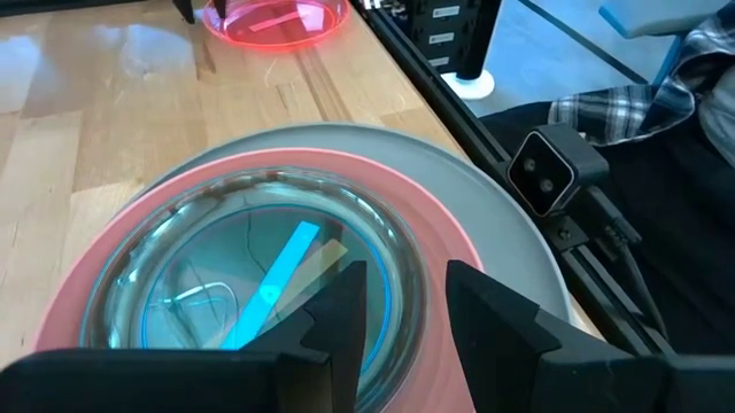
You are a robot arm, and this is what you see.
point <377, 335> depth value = 0.169 metres.
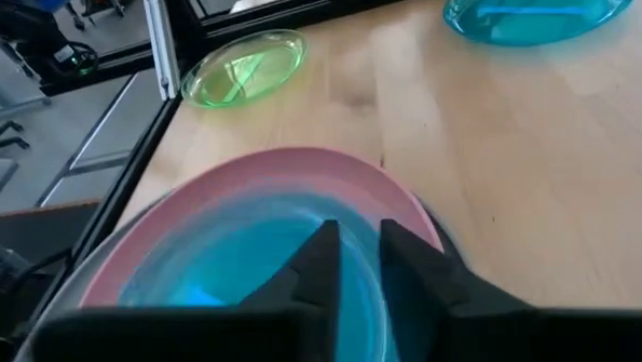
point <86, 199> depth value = 1.898 metres.
